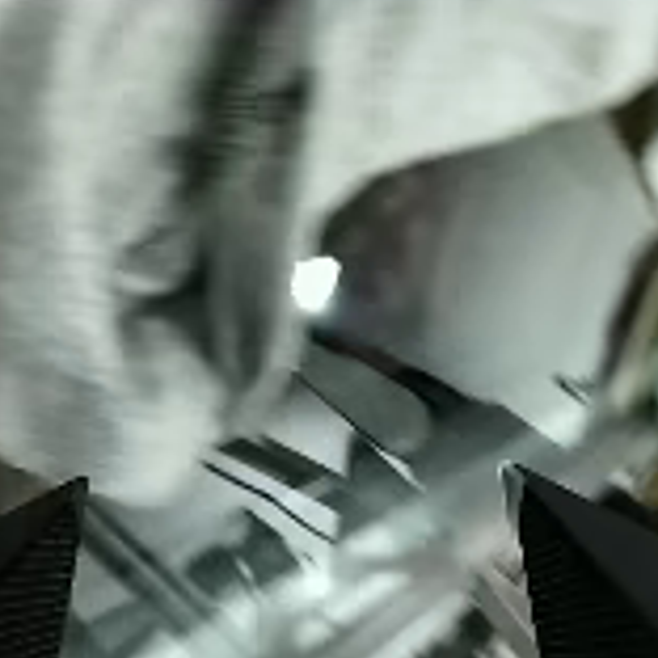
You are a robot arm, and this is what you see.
Operator: i need the depth for the spot at pixel (x=647, y=339)
Robot: About 70.1 cm.
Operator: what is distance of the spot at pixel (x=183, y=453) to the camera
Robot: That's 29.8 cm.
Operator: Now find how far the spot at pixel (x=520, y=634) is from the spot at pixel (x=145, y=525).
Robot: About 32.5 cm.
Operator: From this vantage point, how far off is the spot at pixel (x=335, y=377)?
Robot: The spot at pixel (x=335, y=377) sits about 36.6 cm away.
Operator: What's the camera depth reading for the spot at pixel (x=145, y=525)?
Robot: Approximately 31.1 cm.
Operator: For this image, determine the depth of the spot at pixel (x=170, y=284).
Robot: Looks like 26.1 cm.
Operator: Which is more close to camera, the spot at pixel (x=440, y=272) or the spot at pixel (x=520, y=634)?
Robot: The spot at pixel (x=440, y=272) is closer to the camera.
Operator: How far apart, point to point, are the spot at pixel (x=335, y=377) and the spot at pixel (x=170, y=284)?
Robot: Best guess: 11.8 cm.
